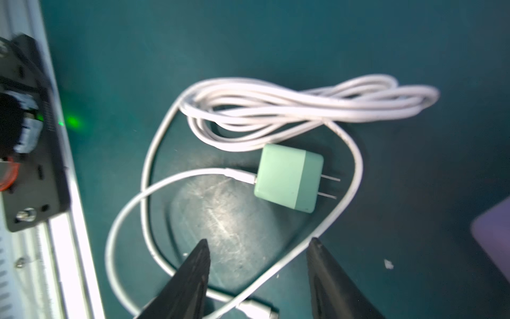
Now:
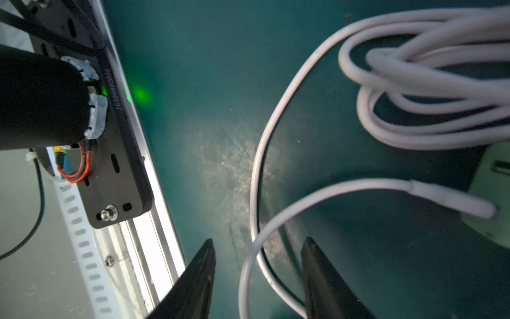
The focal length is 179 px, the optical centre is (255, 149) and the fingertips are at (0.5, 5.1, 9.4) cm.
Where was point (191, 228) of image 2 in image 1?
[99, 220]
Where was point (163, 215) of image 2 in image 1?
[78, 215]
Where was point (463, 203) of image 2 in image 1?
[246, 177]
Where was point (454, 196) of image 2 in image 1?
[242, 174]
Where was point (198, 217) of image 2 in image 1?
[105, 210]
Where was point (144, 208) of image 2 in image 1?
[61, 208]
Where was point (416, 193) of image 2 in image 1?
[227, 175]
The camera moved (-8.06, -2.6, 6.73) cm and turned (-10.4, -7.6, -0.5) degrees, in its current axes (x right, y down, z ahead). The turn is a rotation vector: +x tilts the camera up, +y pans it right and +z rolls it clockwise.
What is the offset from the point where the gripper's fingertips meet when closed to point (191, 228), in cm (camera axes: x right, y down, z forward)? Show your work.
In image 1: (99, 220)
Lens distortion: small
With the camera's turn undone = (99, 220) rotated by (10.4, 7.6, 0.5) degrees = (142, 179)
Disparity in x = 142 - 191 = -49 px
Pixels from centre = 142 - 255 = -113 px
Depth = (focal length · move right - pixels from centre · move ahead) / disparity = (179 · (-8.06) - (-113) · 6.73) / (-49) = (-1442.74 - (-760.49)) / (-49) = -682.25 / (-49) = 13.9 cm
Right of the camera ≈ -5.0 cm
Down from the camera ≈ 5.7 cm
From the fingertips = (right, down, depth) - fingertips = (-5.0, 5.7, 13.9) - (0.5, 5.1, 9.4) = (-5.5, 0.6, 4.5) cm
Between the fingers? no
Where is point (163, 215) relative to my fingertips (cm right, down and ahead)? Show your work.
In image 1: (78, 215)
Lens distortion: small
With the camera's turn undone = (78, 215) rotated by (10.4, 7.6, 0.5) degrees = (126, 174)
Disparity in y = 174 - 215 = -41 px
Pixels from centre = 174 - 149 = 25 px
Depth = (focal length · move down - pixels from centre · move ahead) / disparity = (179 · (-2.6) - 25 · 6.73) / (-41) = (-465.4 - 168.25) / (-41) = -633.65 / (-41) = 15.5 cm
Right of the camera ≈ -8.0 cm
Down from the camera ≈ 5.3 cm
From the fingertips = (right, down, depth) - fingertips = (-8.0, 5.3, 15.5) - (0.5, 5.1, 9.4) = (-8.5, 0.2, 6.1) cm
Between the fingers? no
